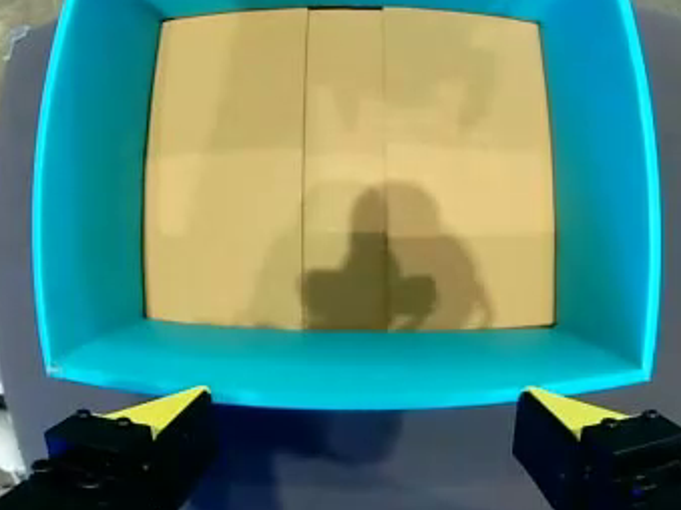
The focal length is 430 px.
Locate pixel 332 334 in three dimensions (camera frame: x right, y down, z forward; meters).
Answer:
(-0.007, 0.063, 0.335)

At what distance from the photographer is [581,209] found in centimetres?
28.0

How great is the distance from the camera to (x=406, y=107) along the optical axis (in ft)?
1.085

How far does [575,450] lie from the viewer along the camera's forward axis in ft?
0.250

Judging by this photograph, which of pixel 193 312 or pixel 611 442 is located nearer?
pixel 611 442

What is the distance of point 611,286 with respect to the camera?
23.8 cm

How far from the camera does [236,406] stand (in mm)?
354

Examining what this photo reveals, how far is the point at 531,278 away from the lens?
0.331 m

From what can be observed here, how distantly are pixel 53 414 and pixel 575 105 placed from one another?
0.589 metres

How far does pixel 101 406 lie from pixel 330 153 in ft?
1.100

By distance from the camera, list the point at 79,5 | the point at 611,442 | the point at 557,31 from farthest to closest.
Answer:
1. the point at 557,31
2. the point at 79,5
3. the point at 611,442

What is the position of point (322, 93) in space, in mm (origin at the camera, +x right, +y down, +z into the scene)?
(-16, -133, 334)

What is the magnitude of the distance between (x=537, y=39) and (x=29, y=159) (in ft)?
1.721

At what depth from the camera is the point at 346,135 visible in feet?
1.099

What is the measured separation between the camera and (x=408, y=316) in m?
0.338

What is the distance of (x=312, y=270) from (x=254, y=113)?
139mm

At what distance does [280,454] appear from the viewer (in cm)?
35.5

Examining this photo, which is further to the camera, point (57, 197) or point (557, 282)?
point (557, 282)

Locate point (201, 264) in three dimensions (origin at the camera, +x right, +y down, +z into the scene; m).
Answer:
(-0.117, 0.008, 0.347)

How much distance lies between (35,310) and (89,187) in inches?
8.04

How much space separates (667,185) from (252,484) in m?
0.498

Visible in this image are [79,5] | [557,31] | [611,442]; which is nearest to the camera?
[611,442]

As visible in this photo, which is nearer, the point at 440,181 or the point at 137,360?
the point at 137,360
